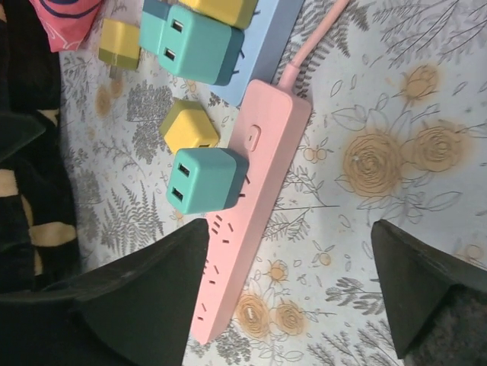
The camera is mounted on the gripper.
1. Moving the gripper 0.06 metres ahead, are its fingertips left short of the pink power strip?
Yes
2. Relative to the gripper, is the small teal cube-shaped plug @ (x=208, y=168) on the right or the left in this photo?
Left
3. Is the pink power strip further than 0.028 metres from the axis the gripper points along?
No
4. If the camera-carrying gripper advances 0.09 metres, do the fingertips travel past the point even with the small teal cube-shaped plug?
Yes
